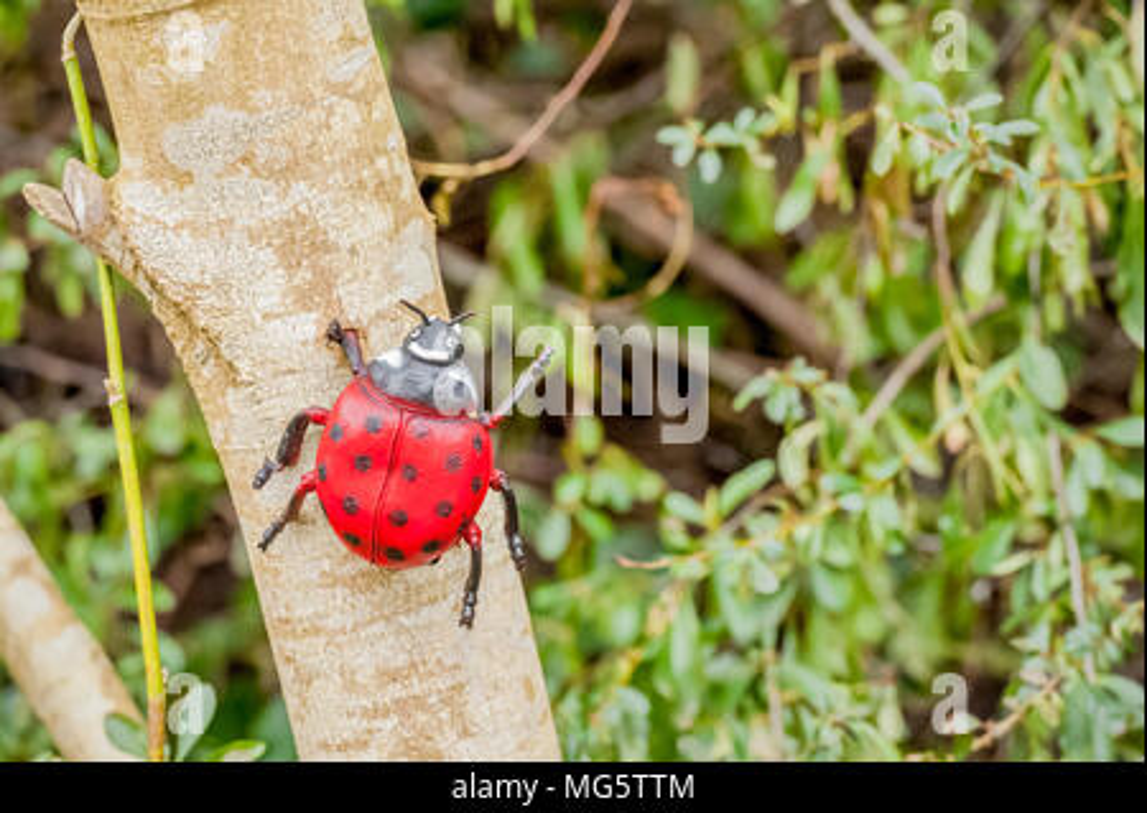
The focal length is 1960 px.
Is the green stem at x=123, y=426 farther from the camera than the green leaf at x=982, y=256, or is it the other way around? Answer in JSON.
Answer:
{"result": "green leaf"}
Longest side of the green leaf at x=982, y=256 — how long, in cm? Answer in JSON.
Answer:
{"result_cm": 4.5}
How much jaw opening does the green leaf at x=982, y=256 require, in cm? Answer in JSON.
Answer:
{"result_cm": 1.1}
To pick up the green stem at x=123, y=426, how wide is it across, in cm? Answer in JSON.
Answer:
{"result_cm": 0.5}
